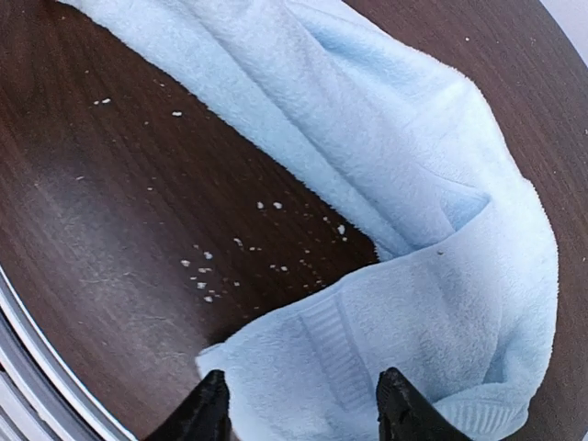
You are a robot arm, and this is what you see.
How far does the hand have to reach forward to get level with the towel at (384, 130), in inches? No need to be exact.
4
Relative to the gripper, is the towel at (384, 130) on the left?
no
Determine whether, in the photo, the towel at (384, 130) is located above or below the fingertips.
above
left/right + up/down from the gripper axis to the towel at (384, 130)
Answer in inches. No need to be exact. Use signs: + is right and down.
2, -3
